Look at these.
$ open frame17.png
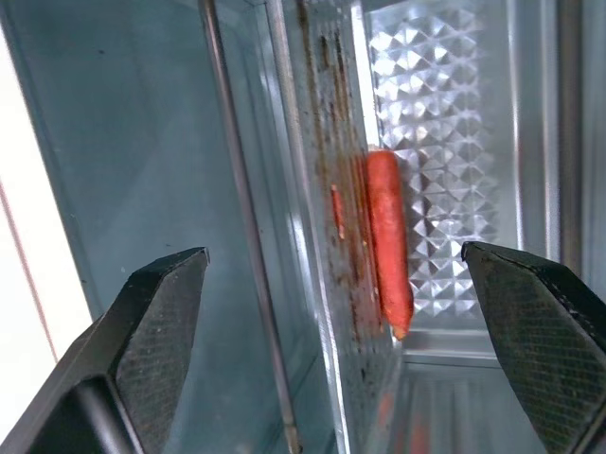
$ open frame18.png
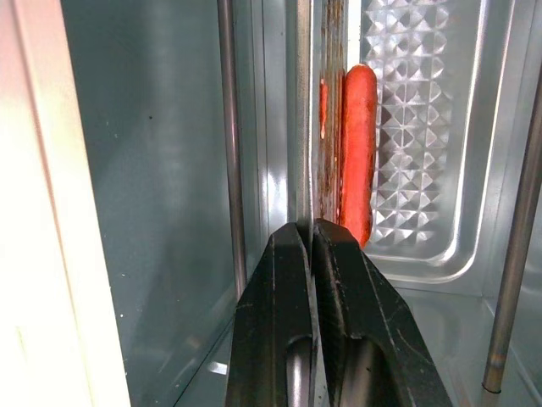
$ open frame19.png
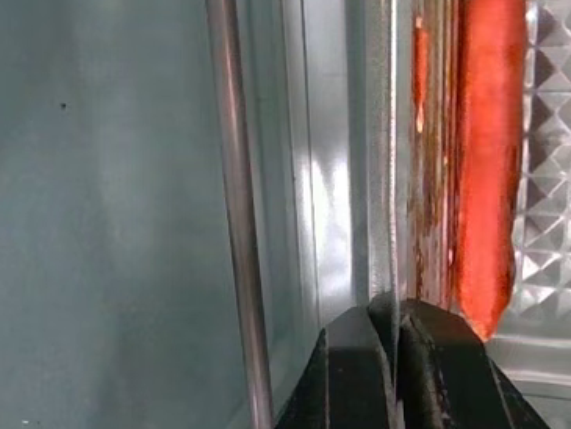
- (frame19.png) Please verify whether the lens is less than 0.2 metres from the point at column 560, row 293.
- No
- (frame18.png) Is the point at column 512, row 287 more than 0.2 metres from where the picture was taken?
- No
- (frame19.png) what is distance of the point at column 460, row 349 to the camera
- ~0.074 metres
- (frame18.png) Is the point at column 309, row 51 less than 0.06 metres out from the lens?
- No
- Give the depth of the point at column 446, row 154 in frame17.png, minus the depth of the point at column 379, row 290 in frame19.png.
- 0.176 metres
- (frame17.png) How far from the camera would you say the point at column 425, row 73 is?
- ~0.247 metres
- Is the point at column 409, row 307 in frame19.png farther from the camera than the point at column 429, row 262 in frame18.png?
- No
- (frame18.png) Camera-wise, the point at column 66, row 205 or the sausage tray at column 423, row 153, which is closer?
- The point at column 66, row 205
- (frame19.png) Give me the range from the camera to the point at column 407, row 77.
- ~0.086 metres
